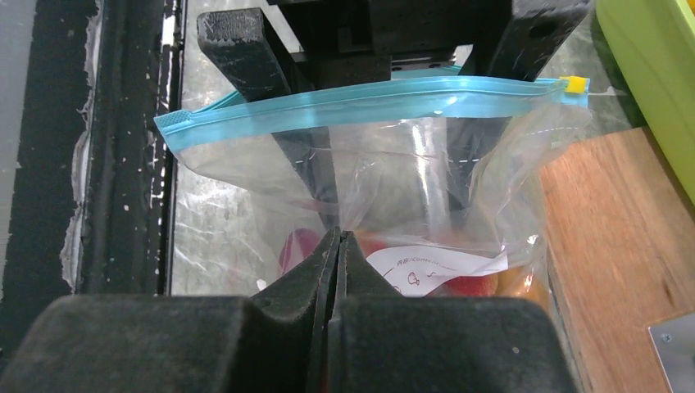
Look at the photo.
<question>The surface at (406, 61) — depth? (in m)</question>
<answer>It's roughly 0.161 metres from the lens.</answer>
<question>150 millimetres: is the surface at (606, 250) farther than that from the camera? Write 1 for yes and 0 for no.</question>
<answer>1</answer>
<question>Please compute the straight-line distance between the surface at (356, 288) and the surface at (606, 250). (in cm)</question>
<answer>I get 31.7 centimetres.</answer>
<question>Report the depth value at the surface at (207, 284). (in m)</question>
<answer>Somewhere near 0.288 metres.</answer>
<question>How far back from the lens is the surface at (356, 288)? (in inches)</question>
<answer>3.4 inches, roughly.</answer>
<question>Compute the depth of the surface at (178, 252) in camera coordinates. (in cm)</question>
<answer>It's roughly 29.1 centimetres from the lens.</answer>
